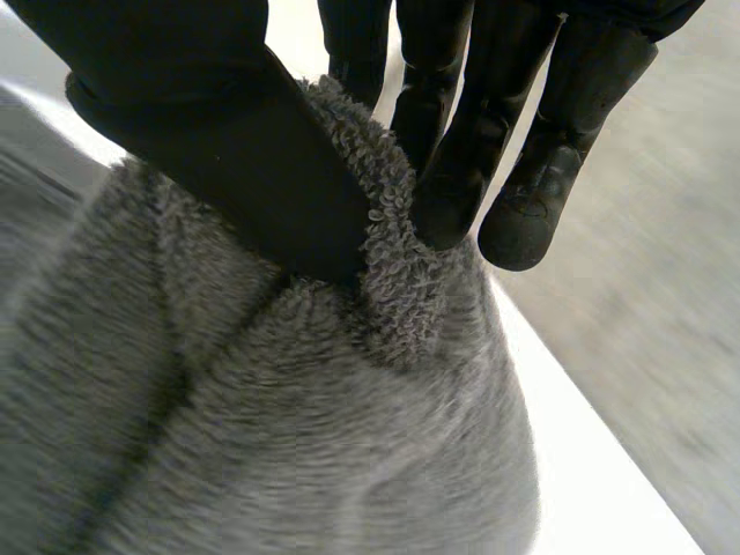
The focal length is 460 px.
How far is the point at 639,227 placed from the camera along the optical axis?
599 millimetres

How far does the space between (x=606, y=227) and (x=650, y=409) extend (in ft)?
0.80

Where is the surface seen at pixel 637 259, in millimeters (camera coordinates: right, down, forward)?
(358, -19, 596)

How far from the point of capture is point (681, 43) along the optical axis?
1.940ft

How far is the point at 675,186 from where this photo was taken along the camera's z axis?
0.58 m

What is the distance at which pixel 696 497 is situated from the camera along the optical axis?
0.53 metres

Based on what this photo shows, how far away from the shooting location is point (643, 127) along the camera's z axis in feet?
2.00

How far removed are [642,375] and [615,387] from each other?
3.6cm

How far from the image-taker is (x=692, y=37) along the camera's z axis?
1.919 feet

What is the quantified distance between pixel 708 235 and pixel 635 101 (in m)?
0.21

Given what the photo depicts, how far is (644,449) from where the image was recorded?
1.866 feet

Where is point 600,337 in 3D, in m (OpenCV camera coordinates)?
(0.317, 0.086, 0.613)

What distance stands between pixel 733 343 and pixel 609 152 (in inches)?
11.28

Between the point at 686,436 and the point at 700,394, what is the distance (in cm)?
5.3

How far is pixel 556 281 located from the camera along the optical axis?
0.66 meters

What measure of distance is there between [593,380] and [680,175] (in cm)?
28.9

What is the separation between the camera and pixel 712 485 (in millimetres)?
527

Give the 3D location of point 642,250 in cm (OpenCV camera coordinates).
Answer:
(36.3, -3.1, 59.5)
